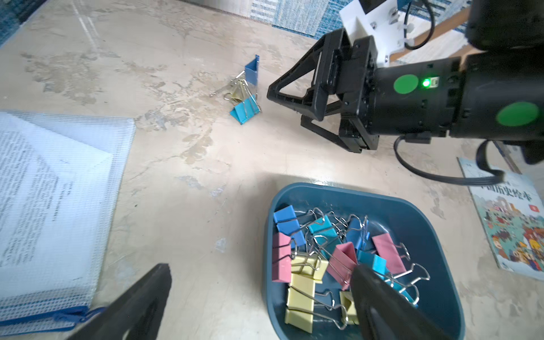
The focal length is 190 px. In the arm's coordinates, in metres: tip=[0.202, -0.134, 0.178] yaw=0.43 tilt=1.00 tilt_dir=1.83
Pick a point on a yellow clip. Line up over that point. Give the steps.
Yellow clip: at (301, 319)
Going straight down, the gripper lands at: (227, 276)
Gap right in the image ≈ 0.084 m
Gap up in the image ≈ -0.041 m
Image right, in the arm's axes = (cos(yaw), sin(yaw)) = (cos(0.43), sin(0.43)) = (0.909, 0.417)
Image up, in the arm's axes = (-sin(yaw), cos(yaw)) = (-0.417, 0.909)
Move = gap right * image right + gap up * image up = 0.084 * (0.909, 0.417) + (-0.041) * (-0.417, 0.909) = (0.093, -0.002) m
Target = tip + move = (0.202, -0.134) + (0.093, -0.002) = (0.295, -0.136) m
Length of the move = sqrt(0.093^2 + (-0.002)^2) = 0.093 m
Lined up to begin with (within 0.02 m)? 0.093 >= 0.02, so no
